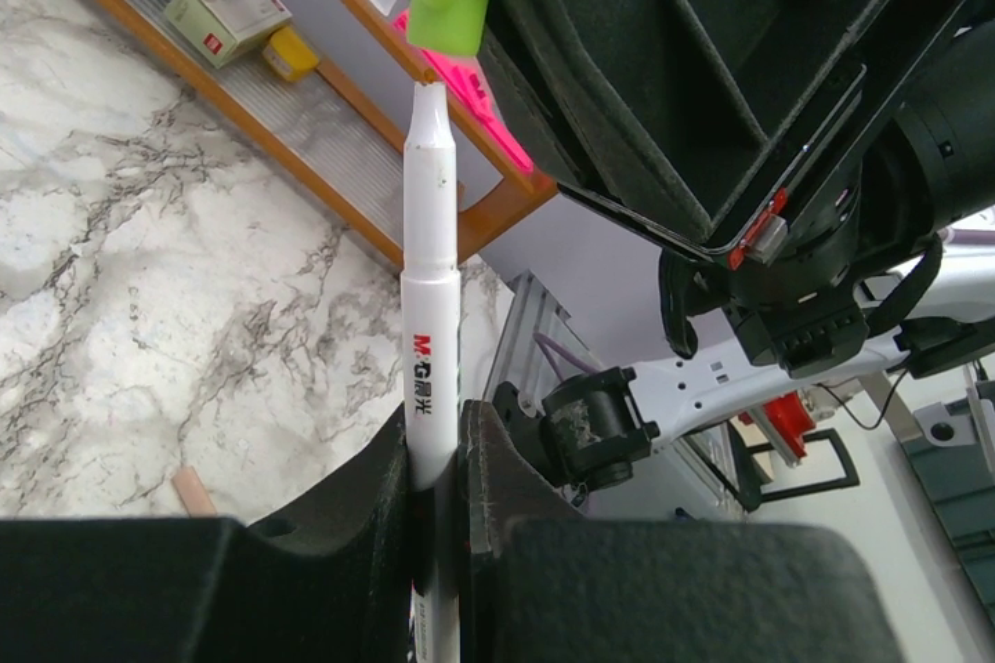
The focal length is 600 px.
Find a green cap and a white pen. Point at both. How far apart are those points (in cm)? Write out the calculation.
Green cap: at (444, 26), depth ~ 8.5 cm
White pen: at (429, 155), depth ~ 8.9 cm
Difference across the image ~ 1.7 cm
Depth difference = 8.9 - 8.5 = 0.4 cm
Total distance = sqrt(difference across the image**2 + depth difference**2) = sqrt(1.7**2 + 0.4**2) = 1.7 cm
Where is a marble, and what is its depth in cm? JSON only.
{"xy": [138, 307], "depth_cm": 35.9}
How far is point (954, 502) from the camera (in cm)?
210.7
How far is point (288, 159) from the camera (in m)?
0.498
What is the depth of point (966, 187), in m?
0.188
